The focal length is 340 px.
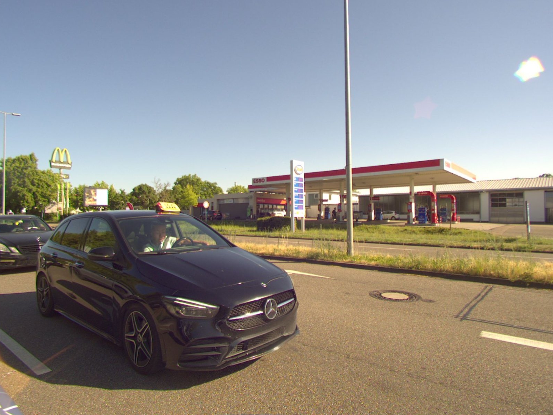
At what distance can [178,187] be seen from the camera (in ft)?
253

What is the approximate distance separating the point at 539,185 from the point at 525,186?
1.45 meters

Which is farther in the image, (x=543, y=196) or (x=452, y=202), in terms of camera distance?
(x=543, y=196)

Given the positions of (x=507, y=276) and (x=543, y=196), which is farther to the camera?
(x=543, y=196)

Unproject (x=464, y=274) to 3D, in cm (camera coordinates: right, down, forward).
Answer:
(403, 141, 771)

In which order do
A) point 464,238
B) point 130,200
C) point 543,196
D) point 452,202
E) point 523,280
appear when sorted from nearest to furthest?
point 523,280, point 464,238, point 452,202, point 543,196, point 130,200

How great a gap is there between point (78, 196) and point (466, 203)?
74866mm

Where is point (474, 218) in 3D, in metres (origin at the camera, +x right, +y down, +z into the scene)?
(28.13, 1.53, 50.93)

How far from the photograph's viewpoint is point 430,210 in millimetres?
43516

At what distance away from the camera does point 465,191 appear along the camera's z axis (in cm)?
5133

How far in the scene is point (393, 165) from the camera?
34.4 m

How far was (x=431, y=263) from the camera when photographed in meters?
8.44

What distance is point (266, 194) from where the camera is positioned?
57.2 meters

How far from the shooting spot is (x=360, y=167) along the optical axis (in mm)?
36450

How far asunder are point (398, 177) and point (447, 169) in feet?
18.1

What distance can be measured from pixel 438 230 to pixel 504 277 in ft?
75.3

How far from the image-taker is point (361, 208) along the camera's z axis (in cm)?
6205

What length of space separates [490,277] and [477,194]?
49.7m

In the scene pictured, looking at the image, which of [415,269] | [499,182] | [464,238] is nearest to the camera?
[415,269]

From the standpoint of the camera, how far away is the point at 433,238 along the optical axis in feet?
78.3

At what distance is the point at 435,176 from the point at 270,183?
1882 centimetres

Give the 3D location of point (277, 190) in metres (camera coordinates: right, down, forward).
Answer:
(0.01, -2.54, 51.61)

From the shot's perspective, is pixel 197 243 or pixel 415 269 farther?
pixel 415 269
